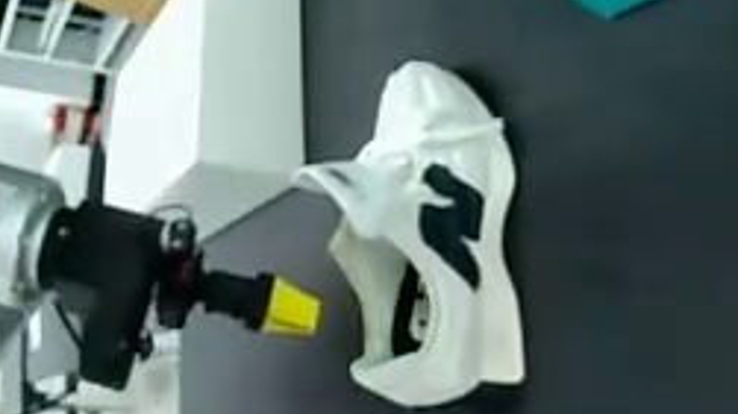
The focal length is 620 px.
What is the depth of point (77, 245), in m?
0.376
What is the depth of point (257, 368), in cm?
78.6
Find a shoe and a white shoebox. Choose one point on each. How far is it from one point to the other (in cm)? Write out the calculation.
Shoe: at (421, 195), depth ≈ 45.2 cm
White shoebox: at (207, 98), depth ≈ 65.3 cm
Offset in the image plane ≈ 25.5 cm
Depth offset = 65.3 − 45.2 = 20.1 cm
Distance = √(offset in the image plane² + depth offset²) = √(25.5² + 20.1²) = 32.5 cm
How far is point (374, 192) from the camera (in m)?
0.439
